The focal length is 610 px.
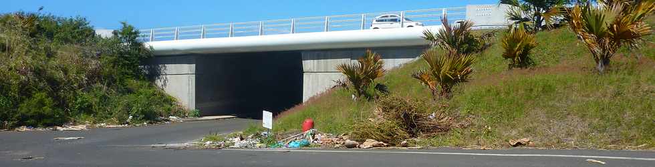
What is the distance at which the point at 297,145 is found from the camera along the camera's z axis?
1430 centimetres

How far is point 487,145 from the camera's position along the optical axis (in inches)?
488

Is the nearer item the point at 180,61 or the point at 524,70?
the point at 524,70

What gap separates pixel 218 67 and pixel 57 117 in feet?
32.2

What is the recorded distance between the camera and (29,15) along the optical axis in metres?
31.3

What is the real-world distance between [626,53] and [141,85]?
23283 millimetres

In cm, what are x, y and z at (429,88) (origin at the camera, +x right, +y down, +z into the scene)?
(285, 14, 1692)

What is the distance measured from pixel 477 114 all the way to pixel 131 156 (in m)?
7.94

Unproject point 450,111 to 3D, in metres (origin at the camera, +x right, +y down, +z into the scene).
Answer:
(3.07, 0.69, 15.06)

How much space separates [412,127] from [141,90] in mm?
19942

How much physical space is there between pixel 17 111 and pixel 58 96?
2.75 metres

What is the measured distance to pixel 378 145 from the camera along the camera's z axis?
13148mm

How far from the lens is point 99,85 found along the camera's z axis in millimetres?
28422

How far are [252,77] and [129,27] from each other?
746cm

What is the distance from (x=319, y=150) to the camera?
12898 millimetres

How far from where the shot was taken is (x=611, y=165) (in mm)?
8734

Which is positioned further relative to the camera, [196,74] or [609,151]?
[196,74]

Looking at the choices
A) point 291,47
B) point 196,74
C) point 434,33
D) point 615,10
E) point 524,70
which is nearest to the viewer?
point 615,10

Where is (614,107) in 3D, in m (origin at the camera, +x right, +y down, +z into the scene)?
(6.05, 0.51, 12.77)

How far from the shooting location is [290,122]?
1888 cm

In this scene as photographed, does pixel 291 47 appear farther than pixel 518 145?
Yes

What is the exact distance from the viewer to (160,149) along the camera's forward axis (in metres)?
14.8

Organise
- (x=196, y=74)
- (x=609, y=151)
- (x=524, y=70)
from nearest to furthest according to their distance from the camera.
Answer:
(x=609, y=151), (x=524, y=70), (x=196, y=74)
